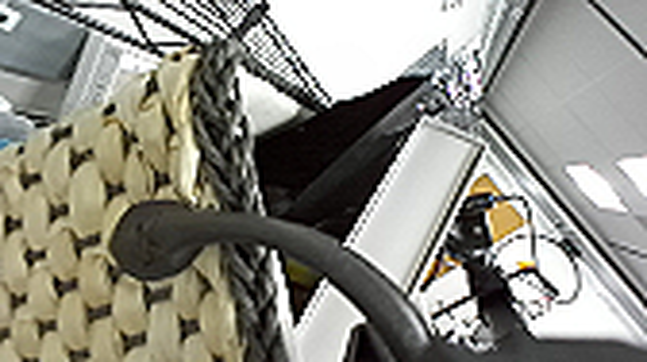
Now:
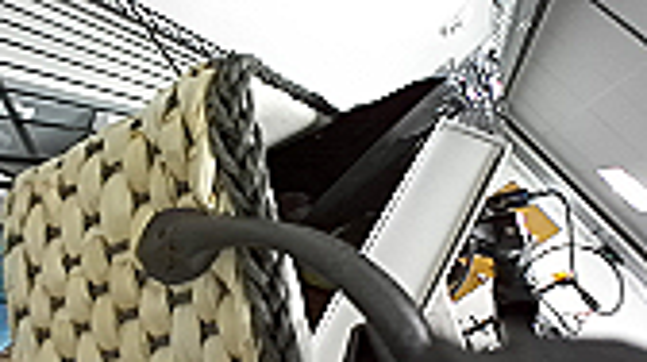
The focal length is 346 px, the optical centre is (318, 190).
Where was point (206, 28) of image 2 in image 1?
out of view
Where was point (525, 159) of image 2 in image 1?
[501, 156]
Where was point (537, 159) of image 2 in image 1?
[511, 156]
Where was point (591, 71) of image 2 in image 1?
[572, 66]
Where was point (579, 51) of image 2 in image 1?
[563, 46]
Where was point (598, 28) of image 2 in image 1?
[585, 23]
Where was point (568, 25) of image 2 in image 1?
[556, 18]
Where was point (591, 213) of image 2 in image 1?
[555, 208]
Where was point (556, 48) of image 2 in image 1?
[542, 41]
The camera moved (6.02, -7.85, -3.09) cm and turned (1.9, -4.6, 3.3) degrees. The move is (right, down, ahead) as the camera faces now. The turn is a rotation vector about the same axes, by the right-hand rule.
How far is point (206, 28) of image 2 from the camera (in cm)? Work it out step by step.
In image 1: out of view, so can't triangulate
Estimated depth ≈ 75.9 cm
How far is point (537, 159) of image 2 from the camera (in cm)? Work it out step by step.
In image 1: (511, 156)
Lens distortion: small
Corrected for the turn = (511, 156) rotated by (-1.9, 4.6, -3.3) degrees = (546, 154)
Shift in x = 546 - 537 = 9 px, too small to triangulate
Estimated depth ≈ 366.7 cm
